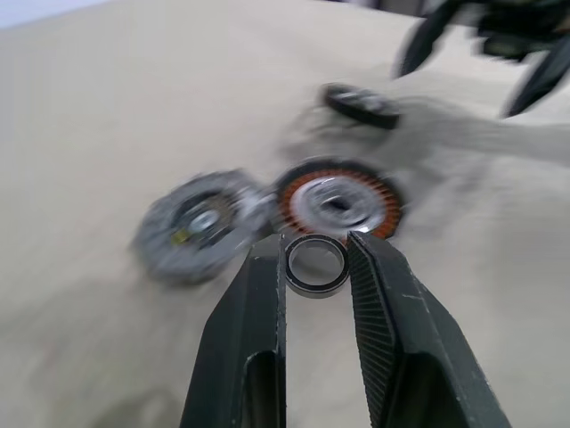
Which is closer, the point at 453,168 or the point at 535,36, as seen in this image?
the point at 535,36

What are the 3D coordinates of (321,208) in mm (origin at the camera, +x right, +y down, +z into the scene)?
(25, -5, 233)

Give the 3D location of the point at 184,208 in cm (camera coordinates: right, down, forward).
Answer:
(-6.7, -0.5, 24.1)

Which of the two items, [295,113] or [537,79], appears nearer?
[537,79]

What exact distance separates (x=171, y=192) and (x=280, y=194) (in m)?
0.080

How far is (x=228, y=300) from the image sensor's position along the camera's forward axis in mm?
71

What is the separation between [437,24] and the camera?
248 millimetres

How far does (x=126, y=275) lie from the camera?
0.701ft

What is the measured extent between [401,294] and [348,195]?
177 mm

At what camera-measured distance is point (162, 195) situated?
26.4cm

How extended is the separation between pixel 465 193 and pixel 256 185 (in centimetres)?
16.7

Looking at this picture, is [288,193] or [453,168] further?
[453,168]

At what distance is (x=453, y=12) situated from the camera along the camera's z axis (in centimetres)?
24.9

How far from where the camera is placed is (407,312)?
0.064 m

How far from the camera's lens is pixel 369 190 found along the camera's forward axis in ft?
0.799

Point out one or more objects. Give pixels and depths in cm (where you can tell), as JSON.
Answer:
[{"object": "spoked rotor", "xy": [360, 103], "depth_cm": 32.0}, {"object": "small thin ring", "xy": [318, 289]}]

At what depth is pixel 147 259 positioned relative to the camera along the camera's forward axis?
22.0cm

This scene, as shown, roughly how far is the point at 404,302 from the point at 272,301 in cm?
2.5
